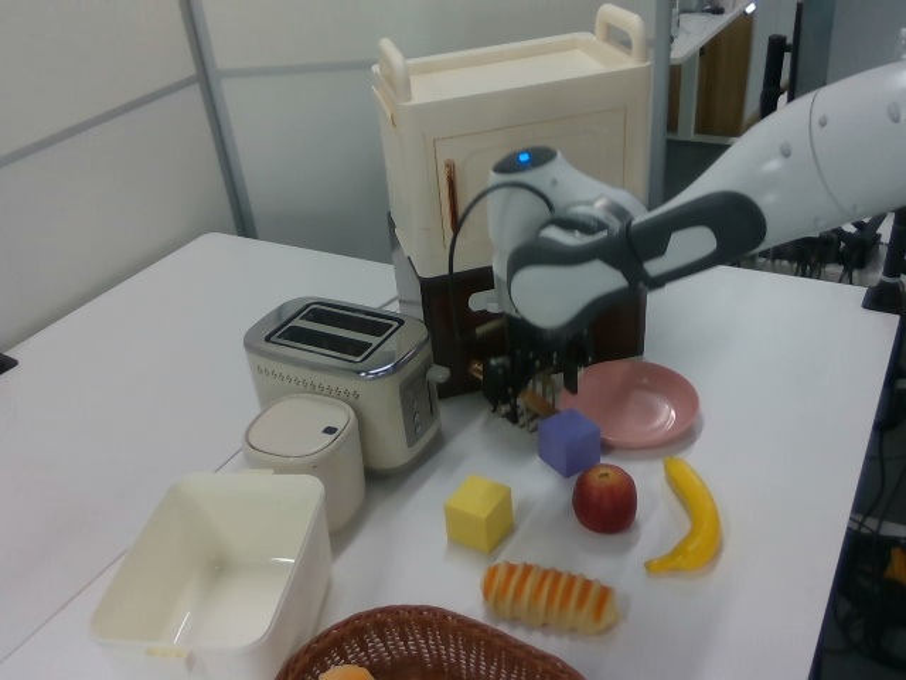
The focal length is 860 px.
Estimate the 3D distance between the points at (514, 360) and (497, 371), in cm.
2.6
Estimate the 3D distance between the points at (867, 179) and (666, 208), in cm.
15.3
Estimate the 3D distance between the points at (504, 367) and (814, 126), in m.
0.466
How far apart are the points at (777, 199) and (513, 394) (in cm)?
44.4
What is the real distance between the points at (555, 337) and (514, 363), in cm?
6.1
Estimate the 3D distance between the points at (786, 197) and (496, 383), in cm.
43.2
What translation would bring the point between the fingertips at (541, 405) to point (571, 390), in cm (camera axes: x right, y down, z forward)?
3.9, -1.9, 0.8
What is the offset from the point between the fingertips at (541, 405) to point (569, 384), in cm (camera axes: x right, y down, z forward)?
3.7, -2.7, 0.5
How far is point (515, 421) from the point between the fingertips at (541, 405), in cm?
4.7
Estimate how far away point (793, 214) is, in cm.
67.8
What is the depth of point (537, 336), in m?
0.980
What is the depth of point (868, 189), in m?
0.641
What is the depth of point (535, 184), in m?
0.861
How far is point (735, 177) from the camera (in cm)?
68.4
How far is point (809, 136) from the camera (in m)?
0.656
